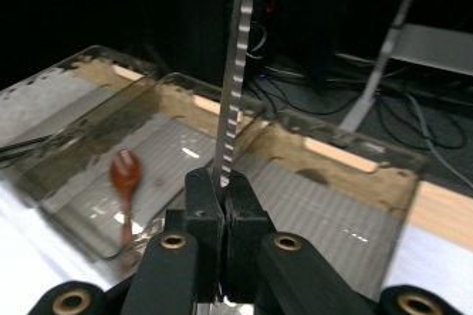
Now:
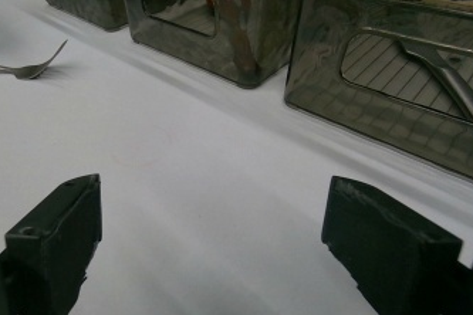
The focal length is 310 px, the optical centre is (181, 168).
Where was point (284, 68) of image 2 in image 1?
hidden
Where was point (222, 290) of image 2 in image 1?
out of view
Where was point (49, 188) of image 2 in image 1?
out of view
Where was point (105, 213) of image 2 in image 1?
out of view
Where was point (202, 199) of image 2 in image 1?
out of view
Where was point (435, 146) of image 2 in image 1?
out of view
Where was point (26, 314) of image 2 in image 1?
on the gripper
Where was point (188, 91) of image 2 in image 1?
hidden
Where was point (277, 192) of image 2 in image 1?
out of view
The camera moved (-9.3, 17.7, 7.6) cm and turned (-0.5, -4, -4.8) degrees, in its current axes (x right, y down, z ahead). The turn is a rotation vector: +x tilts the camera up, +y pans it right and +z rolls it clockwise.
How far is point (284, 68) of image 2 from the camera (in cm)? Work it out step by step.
Match in image 1: hidden, so can't triangulate
Depth ≈ 24.7 cm
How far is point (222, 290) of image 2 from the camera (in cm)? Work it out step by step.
Match in image 1: out of view, so can't triangulate
Depth ≈ 13.1 cm
